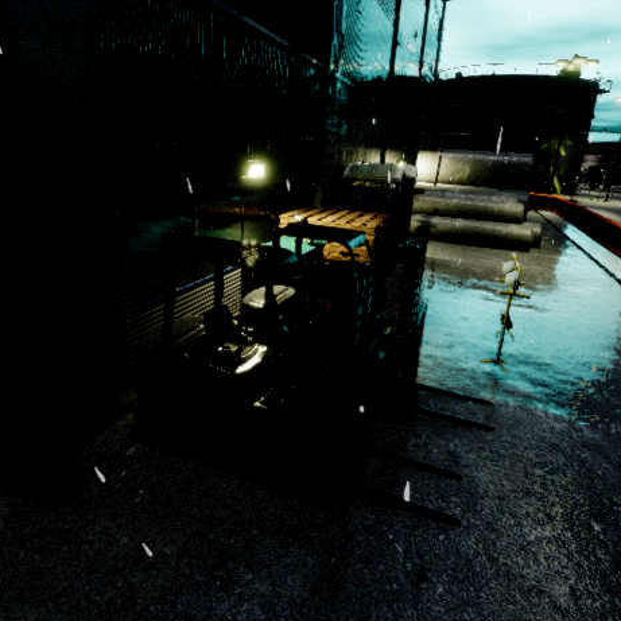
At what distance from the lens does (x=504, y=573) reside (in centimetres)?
380

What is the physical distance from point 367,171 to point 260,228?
412 centimetres

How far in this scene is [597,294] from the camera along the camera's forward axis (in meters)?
11.6

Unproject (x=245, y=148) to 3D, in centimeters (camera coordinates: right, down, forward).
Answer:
(-116, -290, 739)

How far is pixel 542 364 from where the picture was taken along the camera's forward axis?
7455 mm

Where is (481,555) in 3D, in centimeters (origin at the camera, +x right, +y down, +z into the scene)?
(146, 207, 393)

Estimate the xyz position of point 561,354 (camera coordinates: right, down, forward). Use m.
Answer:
(4.48, 0.75, 7.86)

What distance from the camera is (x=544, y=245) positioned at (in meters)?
17.9

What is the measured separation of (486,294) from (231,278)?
6736 mm

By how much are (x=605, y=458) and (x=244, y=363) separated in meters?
4.35

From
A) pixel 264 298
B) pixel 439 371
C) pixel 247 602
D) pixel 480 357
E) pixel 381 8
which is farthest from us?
pixel 381 8

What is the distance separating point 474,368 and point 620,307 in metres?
6.12

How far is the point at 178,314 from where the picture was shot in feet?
21.4

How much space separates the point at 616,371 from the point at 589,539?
4283mm

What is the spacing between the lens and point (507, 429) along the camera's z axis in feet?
18.6

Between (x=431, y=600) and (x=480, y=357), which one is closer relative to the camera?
(x=431, y=600)

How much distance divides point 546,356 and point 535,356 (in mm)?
207

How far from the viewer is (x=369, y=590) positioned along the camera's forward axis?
3579mm

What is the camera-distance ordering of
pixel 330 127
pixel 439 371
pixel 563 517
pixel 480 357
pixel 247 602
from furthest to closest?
pixel 330 127
pixel 480 357
pixel 439 371
pixel 563 517
pixel 247 602

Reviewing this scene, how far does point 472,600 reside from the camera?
357cm

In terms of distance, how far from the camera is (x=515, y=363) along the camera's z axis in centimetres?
744

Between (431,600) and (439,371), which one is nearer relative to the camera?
(431,600)
